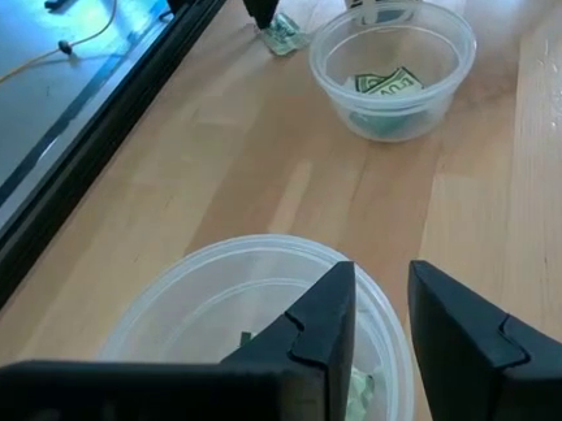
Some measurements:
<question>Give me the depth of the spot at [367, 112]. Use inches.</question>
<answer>10.2 inches</answer>
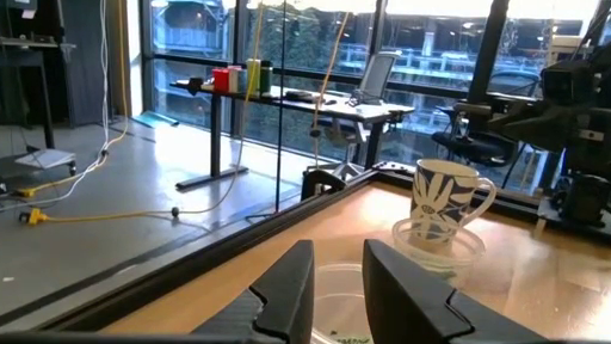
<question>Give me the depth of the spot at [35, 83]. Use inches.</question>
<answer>132.4 inches</answer>
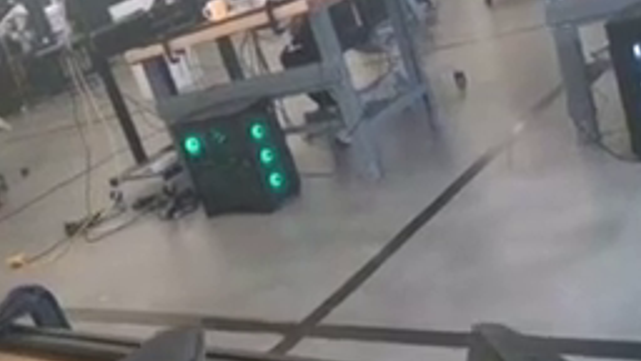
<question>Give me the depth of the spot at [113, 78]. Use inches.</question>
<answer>139.8 inches</answer>
